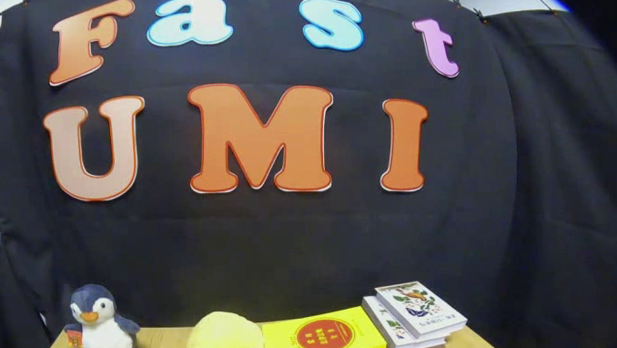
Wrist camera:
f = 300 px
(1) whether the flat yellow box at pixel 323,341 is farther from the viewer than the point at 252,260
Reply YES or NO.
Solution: NO.
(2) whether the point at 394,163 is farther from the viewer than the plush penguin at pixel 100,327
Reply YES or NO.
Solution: YES.
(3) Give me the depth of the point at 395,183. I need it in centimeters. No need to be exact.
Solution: Roughly 87 cm.
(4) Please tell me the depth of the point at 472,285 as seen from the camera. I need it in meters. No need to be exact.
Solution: It's 0.98 m away.
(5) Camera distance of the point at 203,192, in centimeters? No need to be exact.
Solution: Close to 73 cm.
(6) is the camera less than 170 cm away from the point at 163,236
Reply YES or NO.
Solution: YES.
